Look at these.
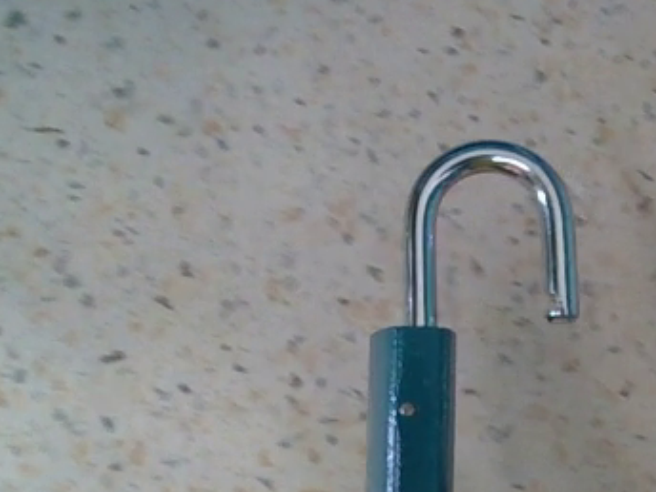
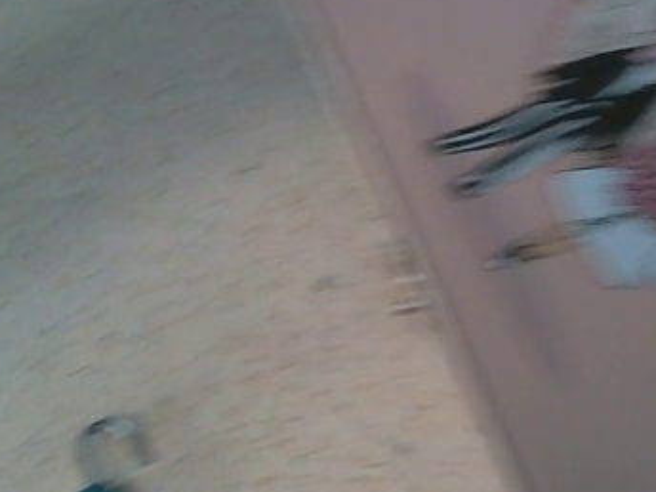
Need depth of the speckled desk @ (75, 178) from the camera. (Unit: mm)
346 mm

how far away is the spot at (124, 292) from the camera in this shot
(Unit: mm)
313 mm

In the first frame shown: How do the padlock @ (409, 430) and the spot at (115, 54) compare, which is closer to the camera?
The padlock @ (409, 430)

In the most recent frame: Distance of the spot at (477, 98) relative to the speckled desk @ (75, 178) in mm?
207 mm

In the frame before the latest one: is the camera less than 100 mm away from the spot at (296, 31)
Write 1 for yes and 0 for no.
0

